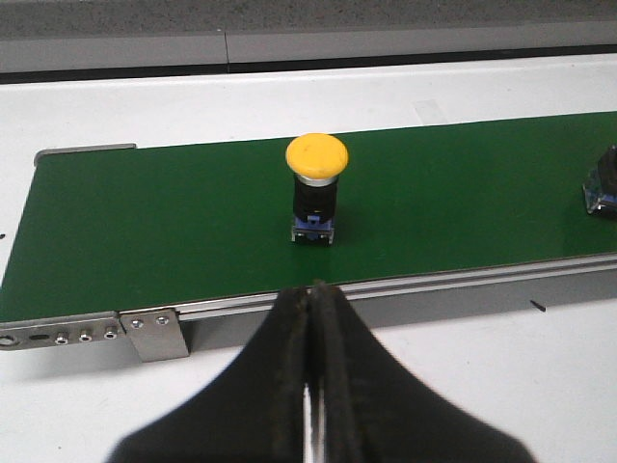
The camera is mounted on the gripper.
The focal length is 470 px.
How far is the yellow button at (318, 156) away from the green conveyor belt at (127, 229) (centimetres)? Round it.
About 15 centimetres, straight-line.

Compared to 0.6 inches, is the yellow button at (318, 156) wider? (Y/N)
Y

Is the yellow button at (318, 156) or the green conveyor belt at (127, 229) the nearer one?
The yellow button, by the look of it.

